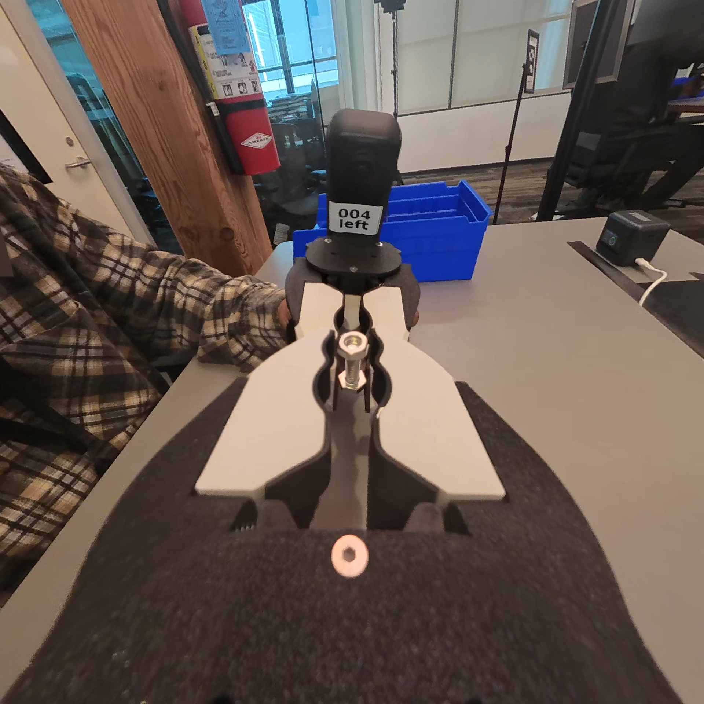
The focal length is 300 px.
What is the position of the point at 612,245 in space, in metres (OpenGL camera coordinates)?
(0.407, 0.165, -0.461)

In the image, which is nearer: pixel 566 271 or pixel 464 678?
pixel 464 678

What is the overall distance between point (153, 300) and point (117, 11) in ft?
1.76

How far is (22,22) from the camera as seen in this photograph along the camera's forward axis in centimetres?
141.8

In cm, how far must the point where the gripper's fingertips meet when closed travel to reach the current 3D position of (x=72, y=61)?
420.7

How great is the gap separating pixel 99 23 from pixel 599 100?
2.37 meters

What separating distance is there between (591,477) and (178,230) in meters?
0.90

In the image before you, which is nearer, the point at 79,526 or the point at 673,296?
the point at 79,526

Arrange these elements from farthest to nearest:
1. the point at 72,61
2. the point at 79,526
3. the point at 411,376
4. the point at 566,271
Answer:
the point at 72,61, the point at 566,271, the point at 79,526, the point at 411,376

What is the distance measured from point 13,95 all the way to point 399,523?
94.59 inches

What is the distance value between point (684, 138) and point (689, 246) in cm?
206.5

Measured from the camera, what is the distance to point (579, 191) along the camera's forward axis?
3.04m

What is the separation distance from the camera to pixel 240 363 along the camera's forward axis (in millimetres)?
350

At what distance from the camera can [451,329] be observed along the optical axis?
38.3 centimetres

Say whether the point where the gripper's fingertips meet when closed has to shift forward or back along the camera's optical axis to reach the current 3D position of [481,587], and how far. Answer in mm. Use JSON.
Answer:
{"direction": "back", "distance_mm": 98}

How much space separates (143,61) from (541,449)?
2.832ft

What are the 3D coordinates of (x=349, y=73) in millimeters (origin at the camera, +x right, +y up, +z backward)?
(-30, 3504, -3722)

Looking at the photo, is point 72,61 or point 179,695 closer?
point 179,695

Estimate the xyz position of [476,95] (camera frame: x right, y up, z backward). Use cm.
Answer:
(168.9, 349.0, -401.9)

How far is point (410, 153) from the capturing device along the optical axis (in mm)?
4350

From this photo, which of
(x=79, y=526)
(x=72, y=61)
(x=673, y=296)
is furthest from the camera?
(x=72, y=61)

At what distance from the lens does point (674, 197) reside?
2.69m

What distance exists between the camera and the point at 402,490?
0.07 meters

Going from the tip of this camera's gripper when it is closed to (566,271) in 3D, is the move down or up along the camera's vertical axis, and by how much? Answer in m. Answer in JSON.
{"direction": "up", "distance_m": 0.117}

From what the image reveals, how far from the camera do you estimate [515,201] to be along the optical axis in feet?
10.23

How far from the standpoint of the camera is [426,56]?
3.82 m

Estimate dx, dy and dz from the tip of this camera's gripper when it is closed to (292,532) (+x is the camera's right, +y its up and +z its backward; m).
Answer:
(-0.011, -0.041, 0.091)
